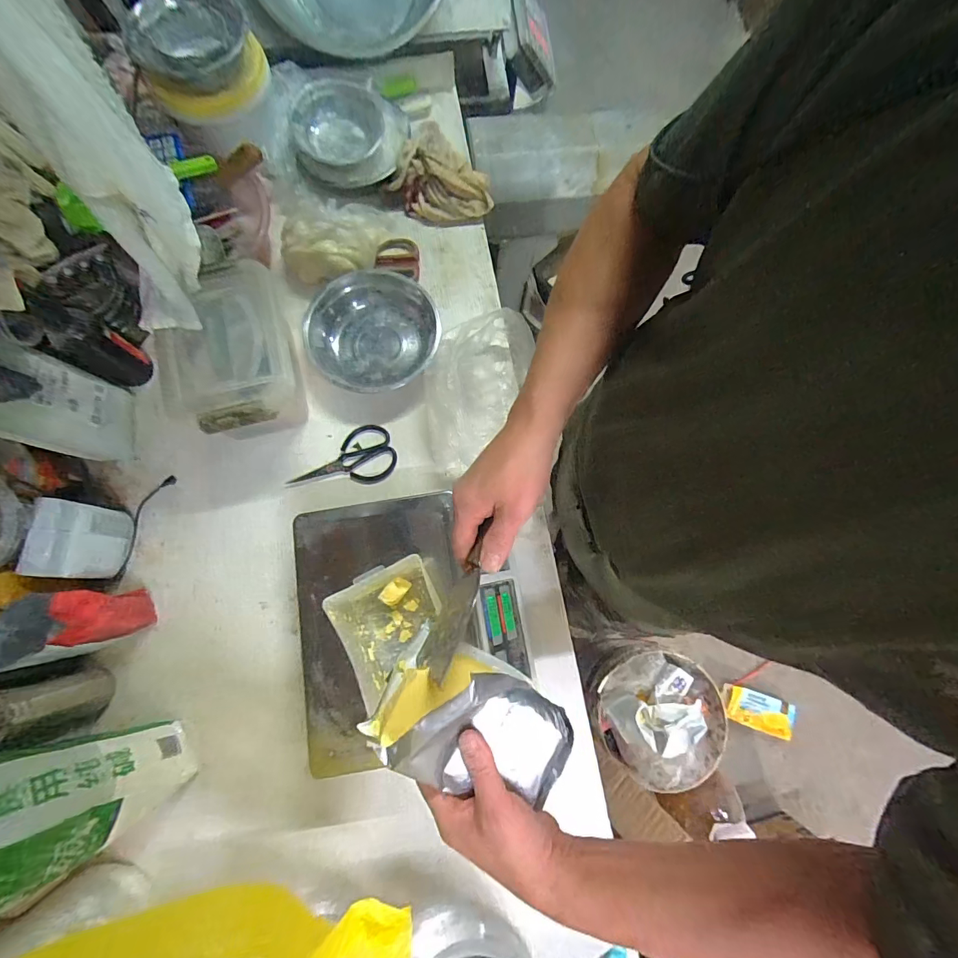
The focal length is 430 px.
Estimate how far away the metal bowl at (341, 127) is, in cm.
79.3
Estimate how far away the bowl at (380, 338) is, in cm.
74.1
